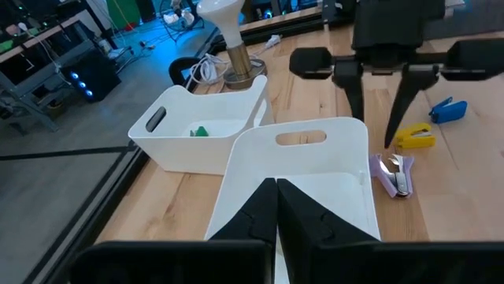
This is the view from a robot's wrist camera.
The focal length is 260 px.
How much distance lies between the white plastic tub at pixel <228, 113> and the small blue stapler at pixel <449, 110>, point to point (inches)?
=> 12.5in
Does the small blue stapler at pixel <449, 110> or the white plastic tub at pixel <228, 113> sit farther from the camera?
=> the white plastic tub
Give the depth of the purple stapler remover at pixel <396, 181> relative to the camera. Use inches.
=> 10.5in
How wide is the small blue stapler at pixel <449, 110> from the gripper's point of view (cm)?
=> 2.7cm
